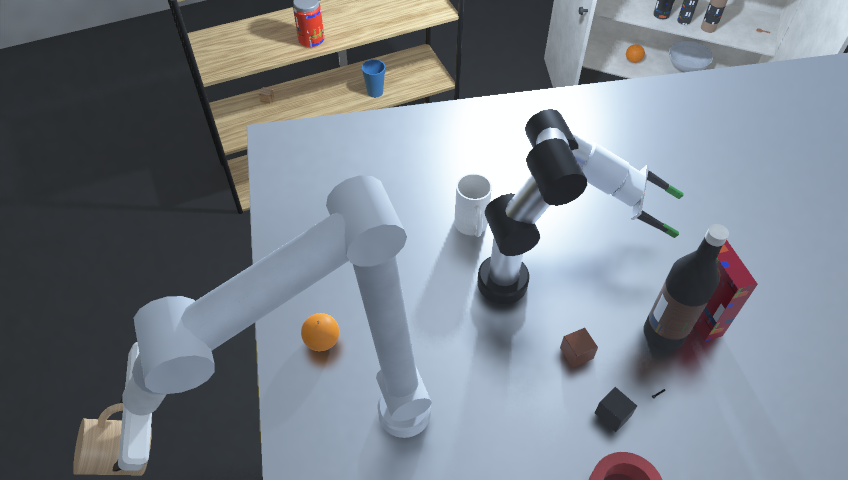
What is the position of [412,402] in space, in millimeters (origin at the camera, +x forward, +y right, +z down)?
(1102, -18, 250)

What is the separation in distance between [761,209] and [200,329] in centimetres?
122.0

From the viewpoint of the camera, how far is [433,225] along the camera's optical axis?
1.463 meters

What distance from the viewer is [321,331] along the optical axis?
1244 millimetres

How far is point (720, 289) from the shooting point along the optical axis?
1213 mm

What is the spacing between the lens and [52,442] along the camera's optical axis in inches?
81.96

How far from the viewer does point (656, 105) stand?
168.2cm

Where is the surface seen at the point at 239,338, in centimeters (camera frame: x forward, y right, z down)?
(229.1, -59.1, 31.5)

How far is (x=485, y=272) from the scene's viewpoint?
4.430 feet

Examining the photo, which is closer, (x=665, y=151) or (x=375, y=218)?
(x=375, y=218)

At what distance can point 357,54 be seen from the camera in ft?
10.334

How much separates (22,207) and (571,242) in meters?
2.126

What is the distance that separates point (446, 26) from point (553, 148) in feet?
7.549

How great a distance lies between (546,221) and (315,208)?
1.571ft

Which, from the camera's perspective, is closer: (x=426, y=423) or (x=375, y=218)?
(x=375, y=218)

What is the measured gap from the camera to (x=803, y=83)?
173.1 centimetres

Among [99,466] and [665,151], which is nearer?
[99,466]
